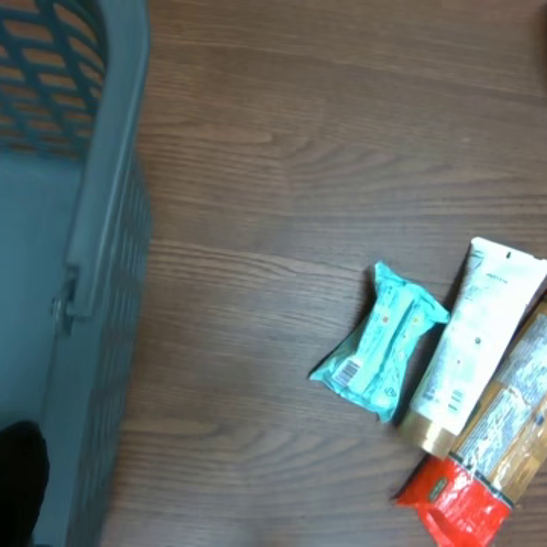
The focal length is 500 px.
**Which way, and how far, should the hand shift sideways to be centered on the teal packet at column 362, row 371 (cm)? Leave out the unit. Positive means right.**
5.6

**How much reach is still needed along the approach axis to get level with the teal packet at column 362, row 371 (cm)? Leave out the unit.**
28.5

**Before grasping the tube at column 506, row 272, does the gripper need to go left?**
No.

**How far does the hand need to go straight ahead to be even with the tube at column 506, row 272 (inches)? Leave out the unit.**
13.8

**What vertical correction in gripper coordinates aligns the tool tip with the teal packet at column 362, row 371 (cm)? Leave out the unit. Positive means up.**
-19.8

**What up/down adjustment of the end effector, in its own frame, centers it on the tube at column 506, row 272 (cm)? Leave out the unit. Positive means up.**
-13.1

